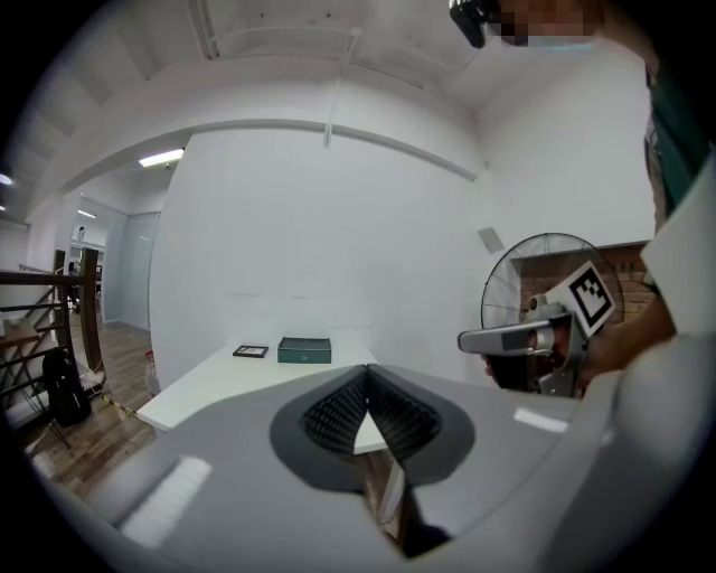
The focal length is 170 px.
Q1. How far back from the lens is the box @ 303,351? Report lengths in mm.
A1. It's 687 millimeters away.

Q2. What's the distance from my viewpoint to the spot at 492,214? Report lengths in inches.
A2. 43 inches.

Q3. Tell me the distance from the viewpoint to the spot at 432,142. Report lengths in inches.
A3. 39 inches.

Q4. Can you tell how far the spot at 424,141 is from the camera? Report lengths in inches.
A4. Approximately 38 inches.

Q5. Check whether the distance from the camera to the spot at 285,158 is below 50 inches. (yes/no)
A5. yes

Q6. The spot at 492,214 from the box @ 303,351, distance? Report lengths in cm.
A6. roughly 163 centimeters

